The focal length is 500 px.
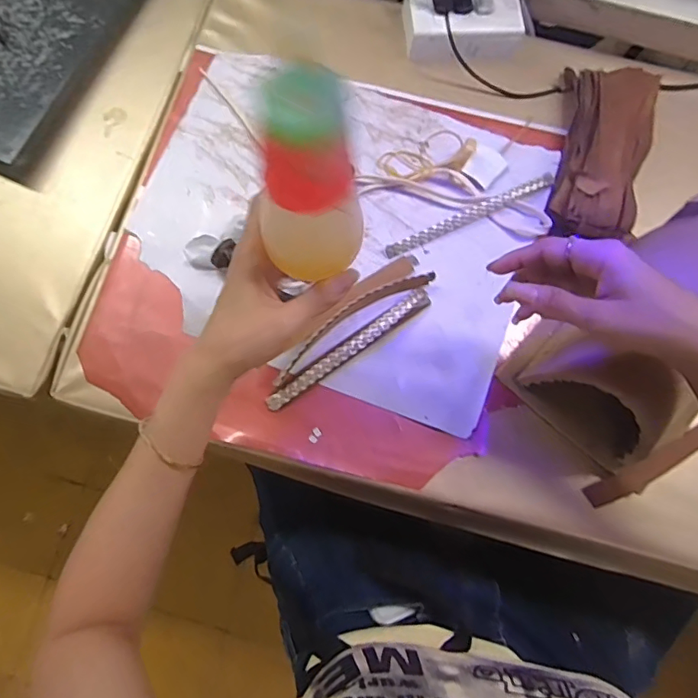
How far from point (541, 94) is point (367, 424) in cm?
41.8

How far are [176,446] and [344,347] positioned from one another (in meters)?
0.173

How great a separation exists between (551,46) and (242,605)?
114.6cm

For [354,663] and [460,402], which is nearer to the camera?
[354,663]

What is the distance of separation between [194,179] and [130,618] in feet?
1.303

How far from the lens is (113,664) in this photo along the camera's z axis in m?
0.289

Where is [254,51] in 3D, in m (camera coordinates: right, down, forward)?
(-0.106, -0.334, 0.562)

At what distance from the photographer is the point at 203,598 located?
1077mm

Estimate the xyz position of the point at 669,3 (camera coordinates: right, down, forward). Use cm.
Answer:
(35.5, -38.3, 55.5)

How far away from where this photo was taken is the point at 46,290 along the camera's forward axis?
1.612ft

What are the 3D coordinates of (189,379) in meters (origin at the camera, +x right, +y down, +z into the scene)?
(-0.106, 0.020, 0.334)

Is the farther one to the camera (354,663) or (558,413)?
(558,413)

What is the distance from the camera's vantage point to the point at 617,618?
555 millimetres

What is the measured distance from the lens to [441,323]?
1.597 ft

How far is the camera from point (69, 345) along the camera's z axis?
47.3cm

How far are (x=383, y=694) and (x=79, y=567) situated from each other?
208 mm

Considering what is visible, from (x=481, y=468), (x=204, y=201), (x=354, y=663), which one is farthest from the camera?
(x=204, y=201)

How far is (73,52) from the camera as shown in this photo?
0.530 metres

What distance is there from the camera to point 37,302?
487 mm

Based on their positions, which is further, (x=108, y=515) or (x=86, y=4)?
(x=86, y=4)

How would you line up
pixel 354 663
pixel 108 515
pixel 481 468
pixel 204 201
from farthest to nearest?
pixel 204 201, pixel 481 468, pixel 108 515, pixel 354 663

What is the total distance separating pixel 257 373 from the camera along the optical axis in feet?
1.547

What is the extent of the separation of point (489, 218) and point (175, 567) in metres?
0.969
